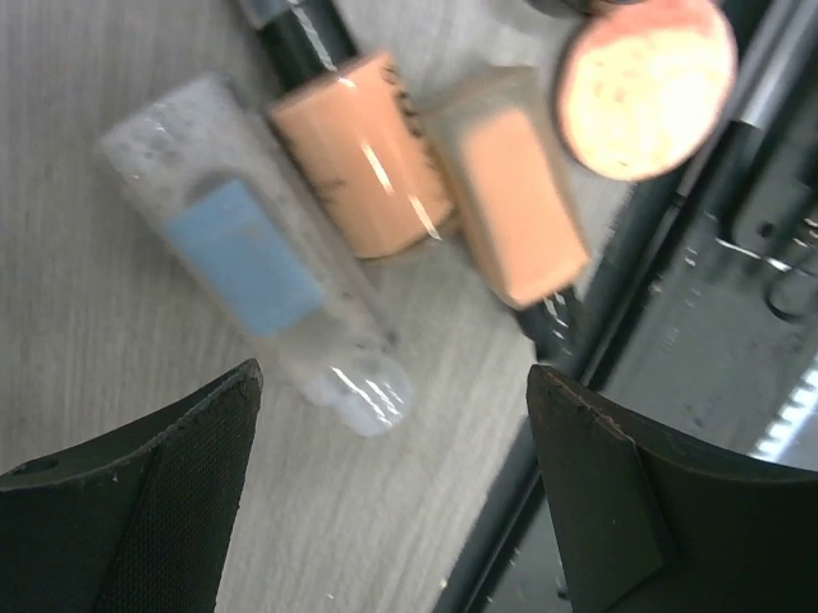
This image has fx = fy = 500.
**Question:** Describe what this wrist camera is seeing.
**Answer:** Several small objects lie on a grey surface, seen from close up and slightly blurred. There is a pale, translucent bottle-like object with a blue patch, two items with orange block-shaped parts, and a round peach-coloured disc. Two dark gripper fingers reach in from the bottom, and a dark edge runs diagonally along the right side.

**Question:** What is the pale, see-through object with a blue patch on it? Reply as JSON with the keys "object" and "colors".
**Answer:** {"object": "bottle-like container", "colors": ["translucent grey", "blue"]}

**Question:** gripper pushed 3 cm where it points... still short of the peach disc at pixel [646, 83]?
**Answer:** Yes.

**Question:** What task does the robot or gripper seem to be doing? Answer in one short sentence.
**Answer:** It seems to be reaching toward small objects on a grey surface, perhaps to pick one up.

**Question:** What lateral correction lines the TCP up with the peach disc at pixel [646, 83]? Tell me briefly.
**Answer:** 8.0 cm right.

